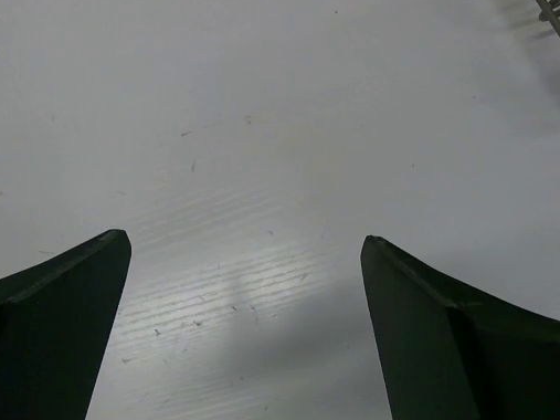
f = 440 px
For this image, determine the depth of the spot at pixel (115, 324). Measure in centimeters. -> approx. 27.6 centimetres
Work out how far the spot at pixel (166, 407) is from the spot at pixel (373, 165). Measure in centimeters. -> approx. 20.1 centimetres
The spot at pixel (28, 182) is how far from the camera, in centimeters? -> approx. 29.8 centimetres
